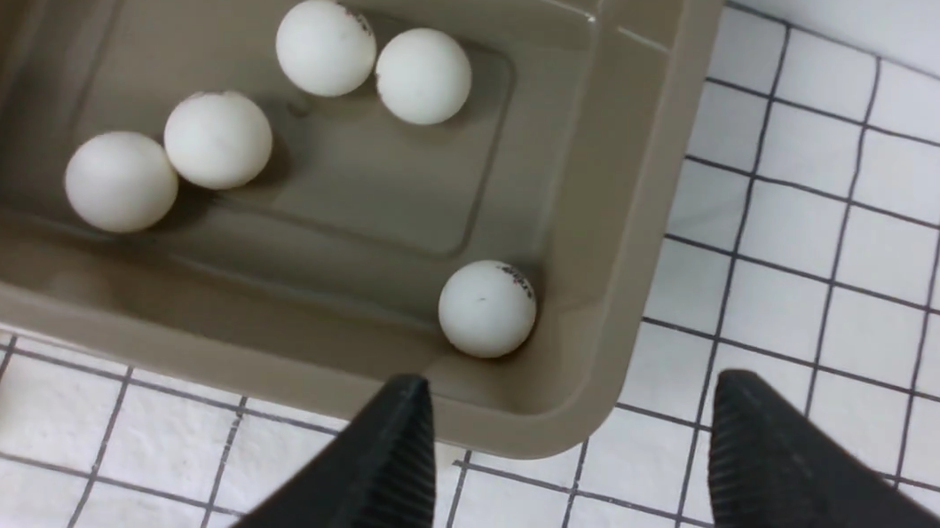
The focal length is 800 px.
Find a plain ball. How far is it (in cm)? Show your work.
Location: (122, 180)
Opposite edges: (96, 135), (143, 228)
Apparent size = sqrt((143 - 96)^2 + (228 - 135)^2) = 104 px
Real size: about 3.9 cm
Distance from the camera = focal length * real size / apparent size = 800 * 3.9 / 104 = 30.0 cm
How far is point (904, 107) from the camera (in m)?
0.395
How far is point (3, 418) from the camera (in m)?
0.322
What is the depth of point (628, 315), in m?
0.270
